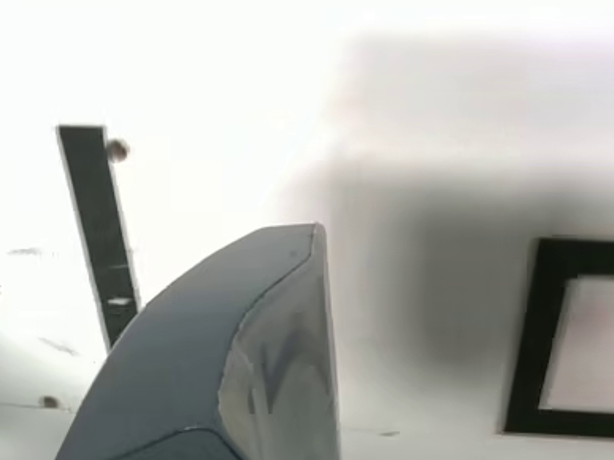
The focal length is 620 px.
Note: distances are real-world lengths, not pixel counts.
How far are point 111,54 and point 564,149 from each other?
0.171m

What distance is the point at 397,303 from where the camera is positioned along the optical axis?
10.48 inches

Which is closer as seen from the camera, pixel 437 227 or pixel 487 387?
pixel 437 227

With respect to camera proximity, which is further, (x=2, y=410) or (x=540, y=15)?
(x=2, y=410)

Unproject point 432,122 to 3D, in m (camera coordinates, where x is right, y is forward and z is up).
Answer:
(0.046, 0.232, 0.039)

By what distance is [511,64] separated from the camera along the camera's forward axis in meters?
0.220

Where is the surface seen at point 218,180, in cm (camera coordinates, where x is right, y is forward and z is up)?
(-3.5, 25.2, 1.9)

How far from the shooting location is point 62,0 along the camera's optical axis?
0.756ft

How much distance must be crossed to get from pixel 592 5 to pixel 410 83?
0.064 m

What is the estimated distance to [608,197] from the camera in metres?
0.235

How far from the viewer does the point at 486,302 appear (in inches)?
10.26

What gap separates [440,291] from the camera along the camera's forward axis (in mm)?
261

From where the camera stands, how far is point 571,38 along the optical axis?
0.703 feet

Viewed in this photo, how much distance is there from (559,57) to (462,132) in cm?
4.0

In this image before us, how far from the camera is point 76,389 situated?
31.0 cm

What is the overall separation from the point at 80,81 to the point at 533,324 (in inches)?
8.22

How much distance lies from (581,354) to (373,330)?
9.2 cm

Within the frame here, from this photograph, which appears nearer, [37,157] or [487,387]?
[37,157]

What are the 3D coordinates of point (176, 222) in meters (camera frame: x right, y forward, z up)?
(-0.054, 0.262, 0.002)

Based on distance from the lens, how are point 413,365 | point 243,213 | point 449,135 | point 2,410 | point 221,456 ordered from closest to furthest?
point 221,456 < point 449,135 < point 243,213 < point 413,365 < point 2,410

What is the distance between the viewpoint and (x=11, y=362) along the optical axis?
30.7 cm

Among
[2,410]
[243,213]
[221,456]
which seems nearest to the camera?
[221,456]

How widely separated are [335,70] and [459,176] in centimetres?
6.1
